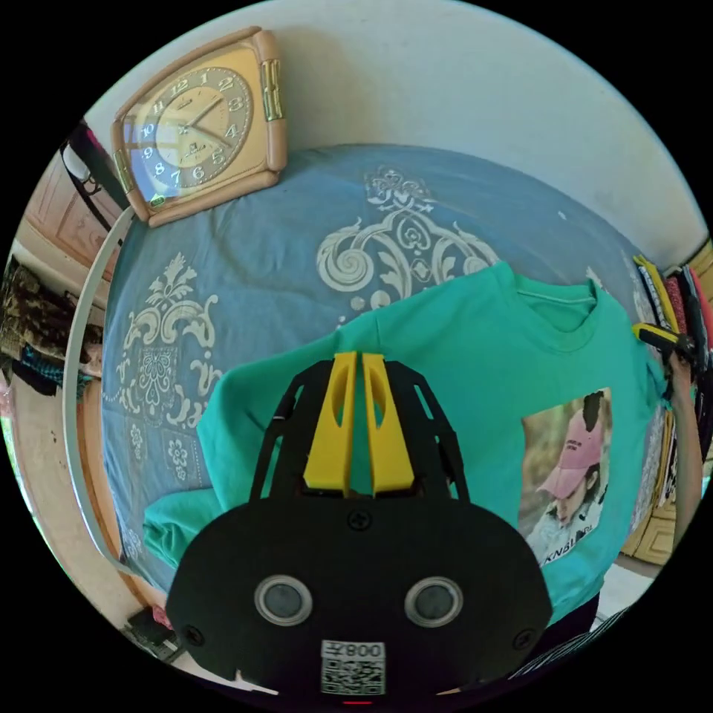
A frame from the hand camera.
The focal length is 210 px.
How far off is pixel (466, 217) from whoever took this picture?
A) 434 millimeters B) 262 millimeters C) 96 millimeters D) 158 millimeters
B
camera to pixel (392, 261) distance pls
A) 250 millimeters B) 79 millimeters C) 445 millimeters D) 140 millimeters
A
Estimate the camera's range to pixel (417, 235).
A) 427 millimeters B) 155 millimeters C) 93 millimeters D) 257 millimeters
D
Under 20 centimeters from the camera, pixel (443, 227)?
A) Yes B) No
B
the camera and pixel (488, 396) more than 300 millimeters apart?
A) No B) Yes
A
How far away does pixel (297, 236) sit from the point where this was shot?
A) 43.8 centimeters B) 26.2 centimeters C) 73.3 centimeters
B
